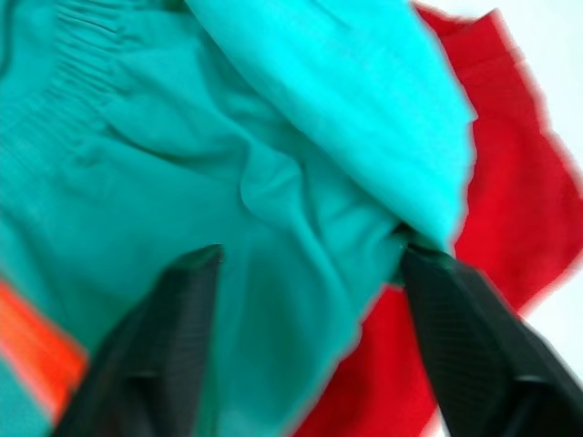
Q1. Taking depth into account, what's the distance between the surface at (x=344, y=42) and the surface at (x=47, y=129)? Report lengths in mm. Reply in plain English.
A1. The surface at (x=344, y=42) and the surface at (x=47, y=129) sit about 103 millimeters from each other.

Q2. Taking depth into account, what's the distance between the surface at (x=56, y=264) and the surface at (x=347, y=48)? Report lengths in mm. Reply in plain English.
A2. The surface at (x=56, y=264) and the surface at (x=347, y=48) sit about 113 millimeters from each other.

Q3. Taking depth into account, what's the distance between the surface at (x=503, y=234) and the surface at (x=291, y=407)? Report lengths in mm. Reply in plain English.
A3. The surface at (x=503, y=234) and the surface at (x=291, y=407) sit about 124 millimeters from each other.

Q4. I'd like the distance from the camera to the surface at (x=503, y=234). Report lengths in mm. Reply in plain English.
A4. From the viewpoint of this photo, the surface at (x=503, y=234) is 163 millimeters away.

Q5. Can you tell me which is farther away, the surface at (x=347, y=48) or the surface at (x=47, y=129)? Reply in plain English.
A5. Between the surface at (x=347, y=48) and the surface at (x=47, y=129), the more distant from the lens is the surface at (x=47, y=129).

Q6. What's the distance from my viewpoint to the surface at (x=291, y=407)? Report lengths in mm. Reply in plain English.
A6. The surface at (x=291, y=407) lies at roughly 102 millimeters from the camera.

